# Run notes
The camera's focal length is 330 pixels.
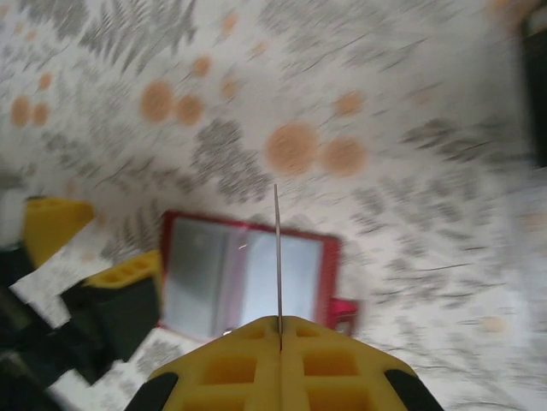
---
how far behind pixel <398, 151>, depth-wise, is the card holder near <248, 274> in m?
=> 0.04 m
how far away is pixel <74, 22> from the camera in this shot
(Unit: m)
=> 0.37 m
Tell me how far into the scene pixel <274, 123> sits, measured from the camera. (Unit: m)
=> 0.26 m
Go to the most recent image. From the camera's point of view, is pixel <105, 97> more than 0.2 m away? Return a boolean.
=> true
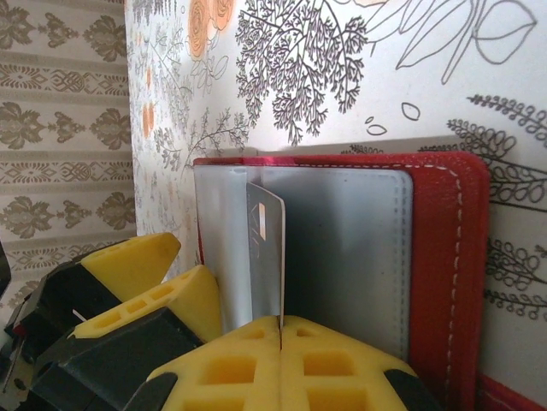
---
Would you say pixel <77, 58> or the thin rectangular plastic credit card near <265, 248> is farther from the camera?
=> pixel <77, 58>
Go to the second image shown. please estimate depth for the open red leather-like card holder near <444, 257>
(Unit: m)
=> 0.06 m
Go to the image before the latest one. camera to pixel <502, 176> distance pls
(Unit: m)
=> 0.20 m
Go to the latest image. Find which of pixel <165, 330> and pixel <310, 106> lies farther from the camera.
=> pixel <165, 330>
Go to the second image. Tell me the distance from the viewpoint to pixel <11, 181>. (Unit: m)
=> 0.50 m
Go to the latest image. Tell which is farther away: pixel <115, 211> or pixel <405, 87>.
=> pixel <115, 211>
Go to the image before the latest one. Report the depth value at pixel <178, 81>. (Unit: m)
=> 0.30 m
